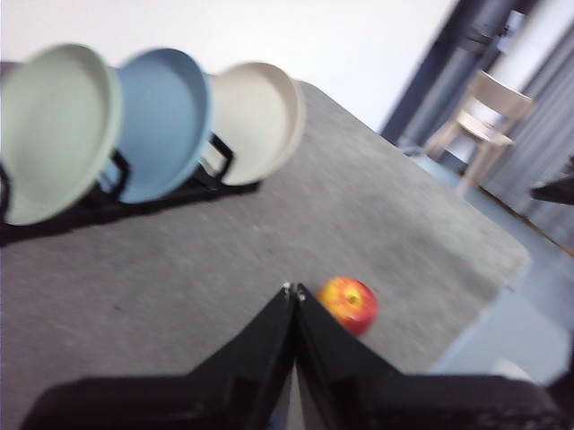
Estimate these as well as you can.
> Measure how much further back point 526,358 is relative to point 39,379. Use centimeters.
About 157.2 centimetres.
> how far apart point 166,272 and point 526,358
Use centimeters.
About 199.0 centimetres.
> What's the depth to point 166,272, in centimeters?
About 46.2 centimetres.
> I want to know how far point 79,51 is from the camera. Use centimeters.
About 44.6 centimetres.
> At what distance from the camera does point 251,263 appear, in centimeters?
About 52.7 centimetres.
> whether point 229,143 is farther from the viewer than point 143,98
Yes.
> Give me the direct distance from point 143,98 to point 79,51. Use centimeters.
About 9.5 centimetres.
